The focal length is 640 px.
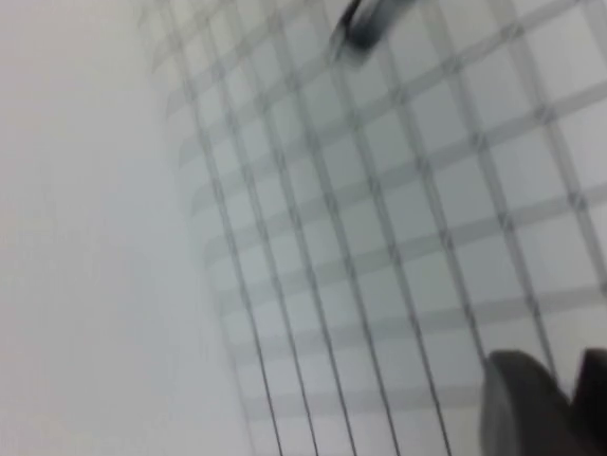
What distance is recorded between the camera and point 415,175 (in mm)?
407

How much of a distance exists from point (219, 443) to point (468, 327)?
0.825ft

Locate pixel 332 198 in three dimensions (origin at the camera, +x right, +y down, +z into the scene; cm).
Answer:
(2.1, -2.2, 46.4)

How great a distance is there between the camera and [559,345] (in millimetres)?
346

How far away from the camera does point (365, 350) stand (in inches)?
17.69

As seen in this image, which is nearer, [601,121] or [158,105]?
[601,121]

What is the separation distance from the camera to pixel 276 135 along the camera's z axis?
20.07 inches

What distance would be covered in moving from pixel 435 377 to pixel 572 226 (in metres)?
0.132

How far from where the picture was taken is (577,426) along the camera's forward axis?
0.275 feet

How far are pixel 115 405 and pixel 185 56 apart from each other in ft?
1.025

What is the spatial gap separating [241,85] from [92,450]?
1.006 feet

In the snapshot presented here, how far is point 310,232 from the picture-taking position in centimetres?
48.3

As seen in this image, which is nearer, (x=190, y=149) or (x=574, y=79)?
(x=574, y=79)

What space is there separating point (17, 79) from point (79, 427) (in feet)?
0.893

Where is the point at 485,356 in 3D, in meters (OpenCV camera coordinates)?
(0.107, 0.075, 0.378)

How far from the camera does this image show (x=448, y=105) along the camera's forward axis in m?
0.389

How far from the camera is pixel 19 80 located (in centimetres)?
50.7

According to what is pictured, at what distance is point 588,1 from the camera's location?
32.9 cm

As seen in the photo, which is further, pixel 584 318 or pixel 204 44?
pixel 204 44

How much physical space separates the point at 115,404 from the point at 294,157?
0.754 ft

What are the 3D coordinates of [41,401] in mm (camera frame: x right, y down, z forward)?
(-184, 122, 450)
